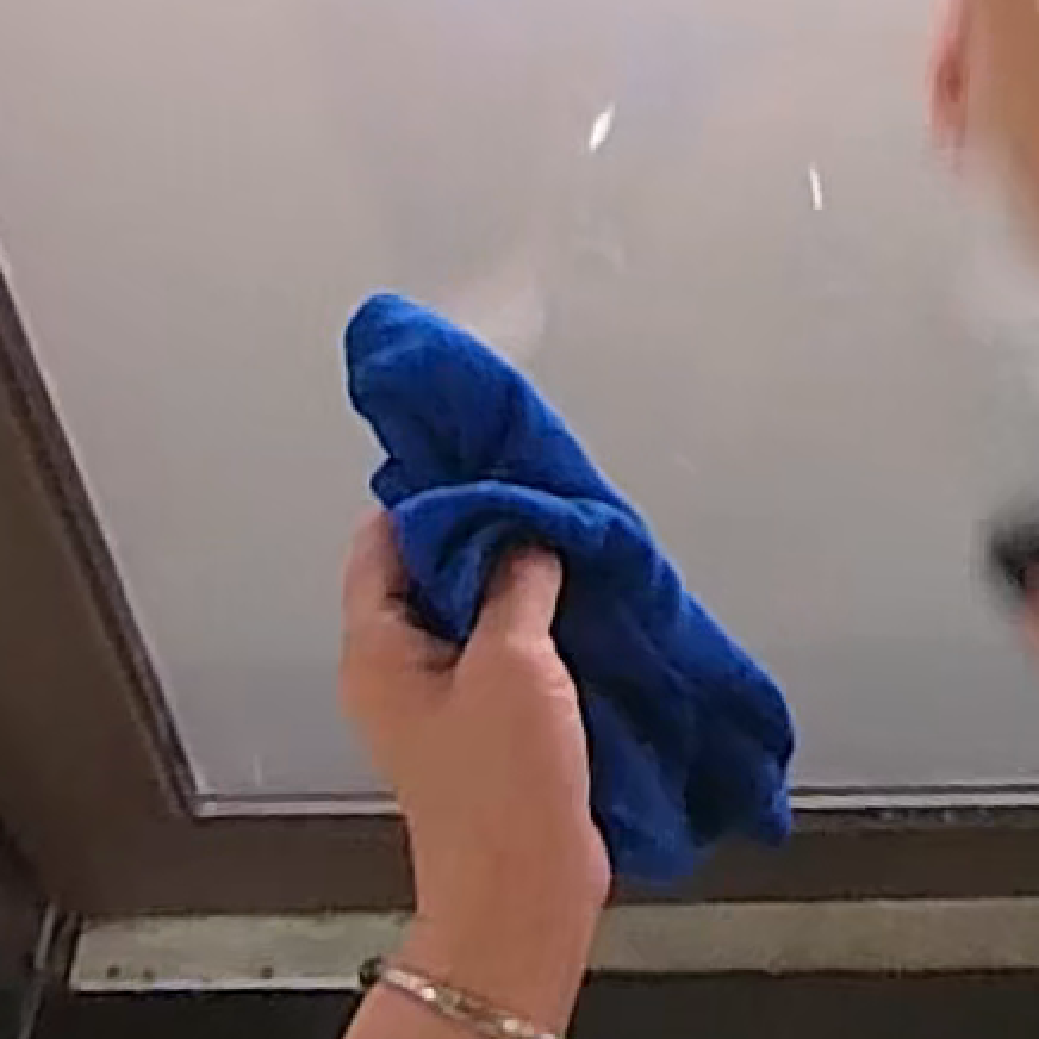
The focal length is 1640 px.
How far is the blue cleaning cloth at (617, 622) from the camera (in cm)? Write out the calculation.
Edges: (358, 305), (780, 837)
Physical size ≈ 19.1 cm
Size in the image = √((780 - 358)² + (837 - 305)²) = 679 px
Distance = focal length · physical size / size in the image = 1640 · 19.1 / 679 = 46.1 cm
